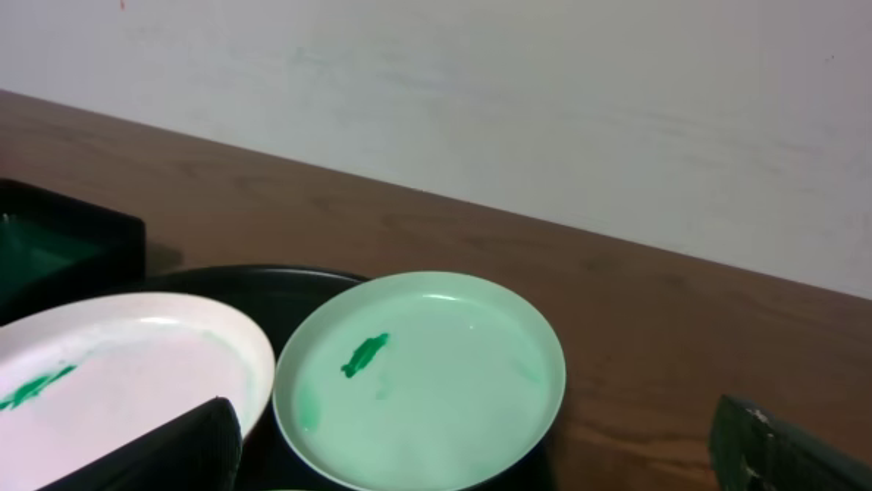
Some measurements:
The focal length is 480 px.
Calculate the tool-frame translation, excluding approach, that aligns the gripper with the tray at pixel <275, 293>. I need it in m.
left 0.158 m / down 0.114 m
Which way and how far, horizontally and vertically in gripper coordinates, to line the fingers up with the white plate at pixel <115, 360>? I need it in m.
left 0.233 m / down 0.117 m
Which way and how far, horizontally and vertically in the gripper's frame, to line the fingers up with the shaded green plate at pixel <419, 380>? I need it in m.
left 0.033 m / down 0.138 m
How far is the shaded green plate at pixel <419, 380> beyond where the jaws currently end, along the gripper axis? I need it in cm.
about 19.2 cm
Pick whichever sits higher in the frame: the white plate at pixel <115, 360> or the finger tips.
the white plate at pixel <115, 360>
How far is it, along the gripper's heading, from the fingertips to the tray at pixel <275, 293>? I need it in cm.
about 27.2 cm
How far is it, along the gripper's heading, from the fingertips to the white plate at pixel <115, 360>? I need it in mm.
about 183 mm
